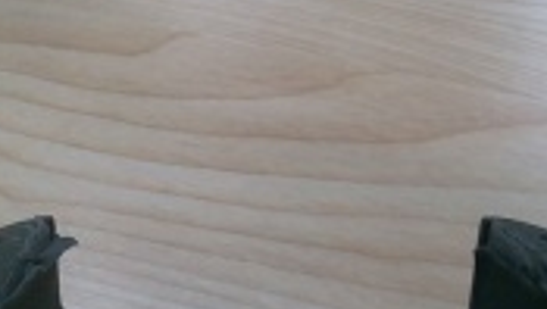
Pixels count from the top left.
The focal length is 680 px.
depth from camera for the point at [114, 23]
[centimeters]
19.5 centimeters

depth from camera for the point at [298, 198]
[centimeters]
14.7 centimeters

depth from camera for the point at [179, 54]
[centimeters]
18.3 centimeters

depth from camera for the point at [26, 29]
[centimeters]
19.9 centimeters

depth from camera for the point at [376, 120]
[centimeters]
16.0 centimeters

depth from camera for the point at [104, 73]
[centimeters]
18.1 centimeters

